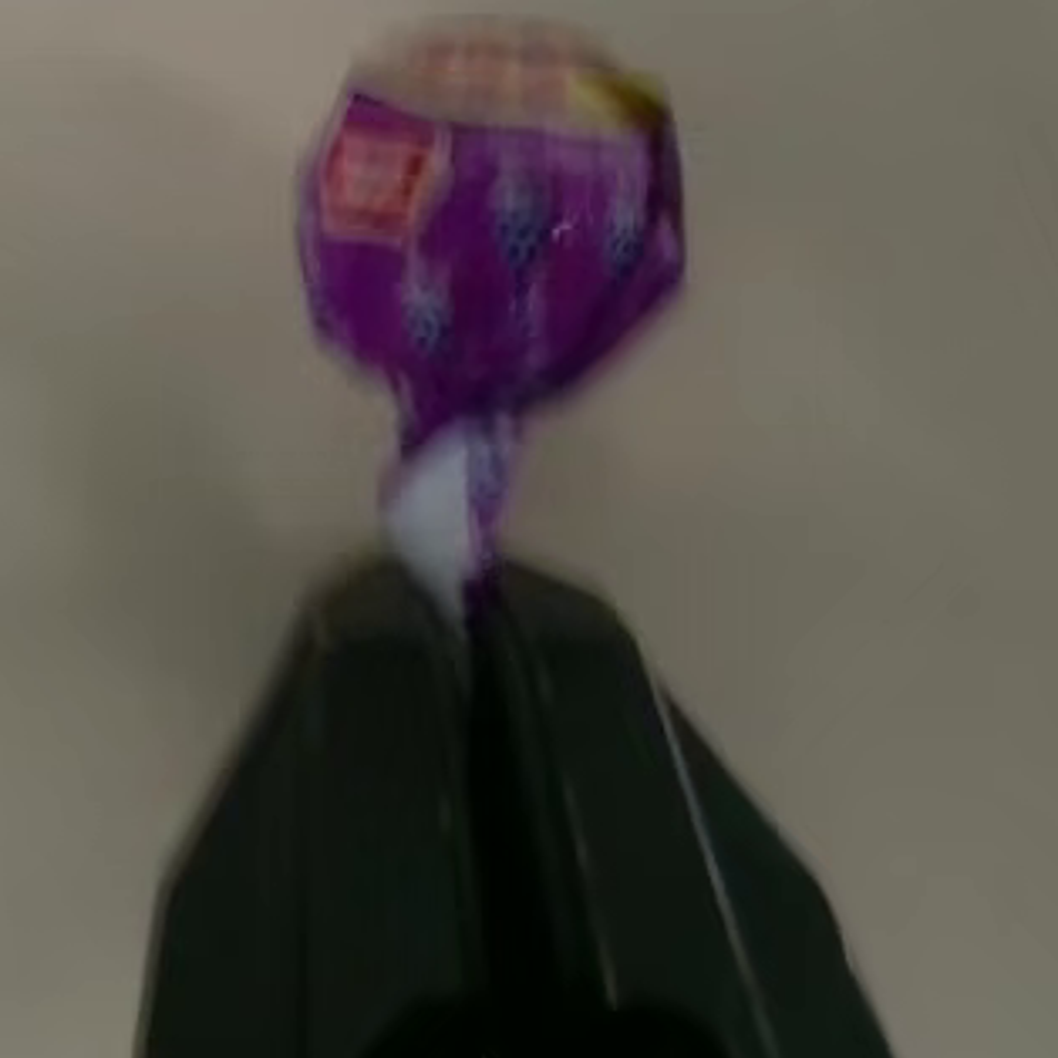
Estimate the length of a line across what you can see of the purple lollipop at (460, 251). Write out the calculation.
Actual size ≈ 2.6 cm
Edges: (315, 149), (610, 356)
Size in pixels = √((610 - 315)² + (356 - 149)²) = 360 px
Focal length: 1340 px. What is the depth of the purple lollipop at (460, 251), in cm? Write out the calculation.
Distance = focal length · actual size / size in pixels = 1340 · 2.6 / 360 = 9.7 cm
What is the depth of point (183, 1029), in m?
0.060
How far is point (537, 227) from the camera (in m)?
0.089
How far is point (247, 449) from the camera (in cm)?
10.5
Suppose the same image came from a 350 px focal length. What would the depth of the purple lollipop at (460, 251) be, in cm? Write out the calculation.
Distance = focal length · actual size / size in pixels = 350 · 2.6 / 360 = 2.5 cm
